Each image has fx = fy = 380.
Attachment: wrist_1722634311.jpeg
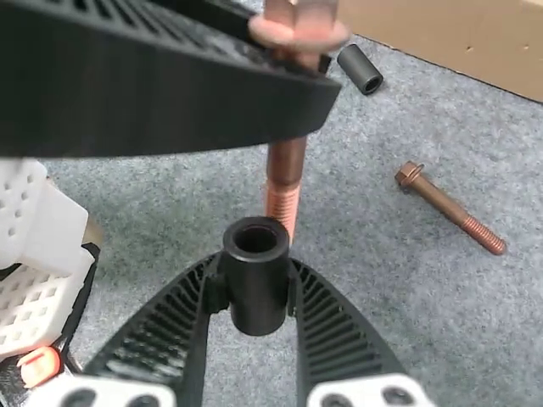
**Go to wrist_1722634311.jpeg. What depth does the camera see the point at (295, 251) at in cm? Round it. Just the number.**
24

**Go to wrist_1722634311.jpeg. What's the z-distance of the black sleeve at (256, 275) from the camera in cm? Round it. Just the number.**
11

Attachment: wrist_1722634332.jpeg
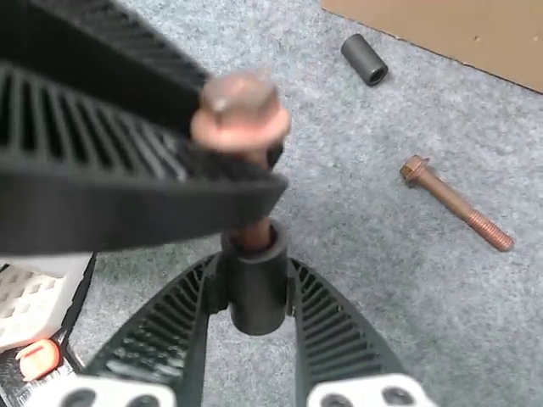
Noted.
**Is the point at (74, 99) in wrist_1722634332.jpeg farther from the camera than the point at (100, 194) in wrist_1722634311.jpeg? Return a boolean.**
False

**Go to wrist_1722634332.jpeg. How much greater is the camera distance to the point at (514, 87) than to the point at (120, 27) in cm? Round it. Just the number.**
18

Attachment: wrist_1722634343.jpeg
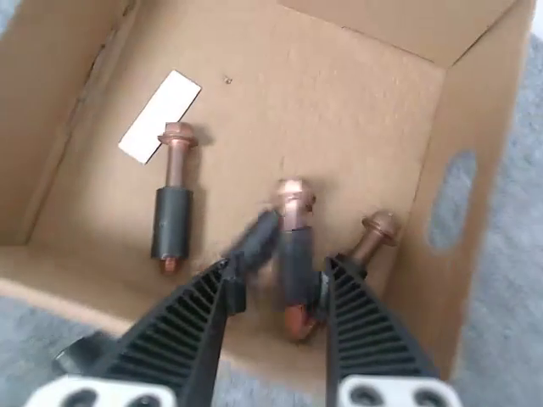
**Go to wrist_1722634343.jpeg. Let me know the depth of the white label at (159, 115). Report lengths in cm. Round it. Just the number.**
20

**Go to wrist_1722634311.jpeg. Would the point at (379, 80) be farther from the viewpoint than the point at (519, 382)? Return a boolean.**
True

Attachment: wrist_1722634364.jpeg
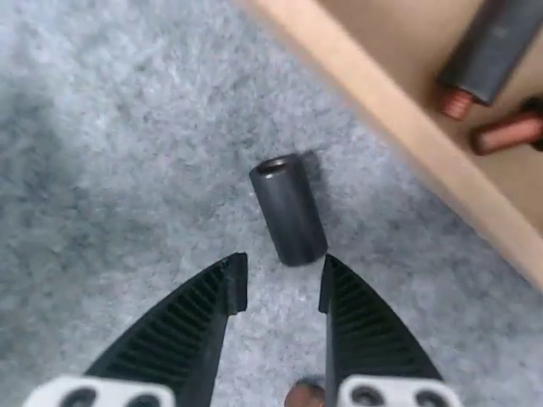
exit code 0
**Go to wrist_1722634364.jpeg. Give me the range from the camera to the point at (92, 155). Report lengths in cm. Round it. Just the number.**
13

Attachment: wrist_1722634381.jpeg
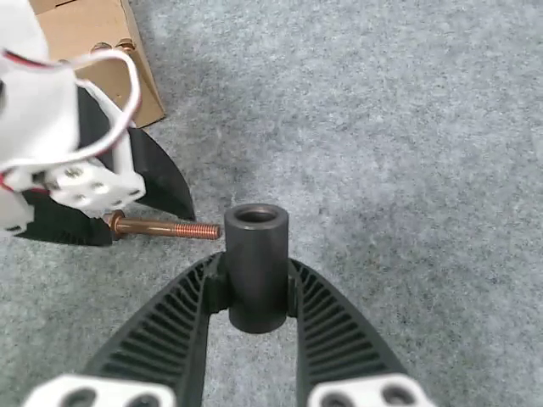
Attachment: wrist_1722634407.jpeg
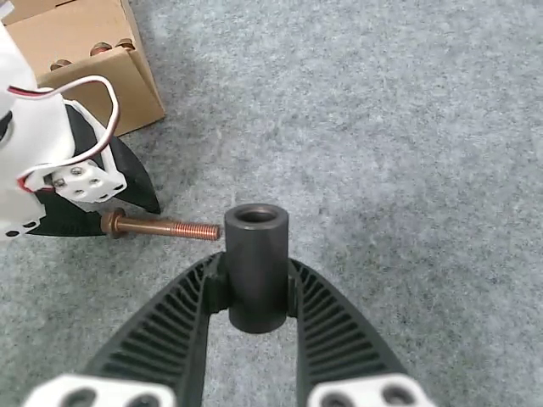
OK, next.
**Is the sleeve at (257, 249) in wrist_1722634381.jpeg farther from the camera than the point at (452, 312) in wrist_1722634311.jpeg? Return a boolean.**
False

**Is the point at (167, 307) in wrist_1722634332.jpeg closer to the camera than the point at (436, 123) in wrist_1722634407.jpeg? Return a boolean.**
True

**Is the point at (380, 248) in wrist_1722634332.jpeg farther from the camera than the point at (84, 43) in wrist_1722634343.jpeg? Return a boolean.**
True

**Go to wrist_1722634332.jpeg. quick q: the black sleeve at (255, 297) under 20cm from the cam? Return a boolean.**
True

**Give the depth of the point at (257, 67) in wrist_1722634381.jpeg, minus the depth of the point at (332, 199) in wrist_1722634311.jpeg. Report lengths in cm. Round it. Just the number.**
6

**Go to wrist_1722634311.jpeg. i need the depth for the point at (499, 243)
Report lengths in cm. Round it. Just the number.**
22

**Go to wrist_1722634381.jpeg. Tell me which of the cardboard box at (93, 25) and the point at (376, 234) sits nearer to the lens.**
point at (376, 234)

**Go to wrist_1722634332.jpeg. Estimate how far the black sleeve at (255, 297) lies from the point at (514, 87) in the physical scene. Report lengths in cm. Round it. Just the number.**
25

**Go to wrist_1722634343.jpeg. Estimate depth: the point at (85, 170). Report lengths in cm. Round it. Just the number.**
20

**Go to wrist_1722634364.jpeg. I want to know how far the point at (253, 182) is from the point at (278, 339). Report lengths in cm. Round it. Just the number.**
7

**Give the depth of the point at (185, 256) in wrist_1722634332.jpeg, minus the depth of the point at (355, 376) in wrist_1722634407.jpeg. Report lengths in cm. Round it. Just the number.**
15

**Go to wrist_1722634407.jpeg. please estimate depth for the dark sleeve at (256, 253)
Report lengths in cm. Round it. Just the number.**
12

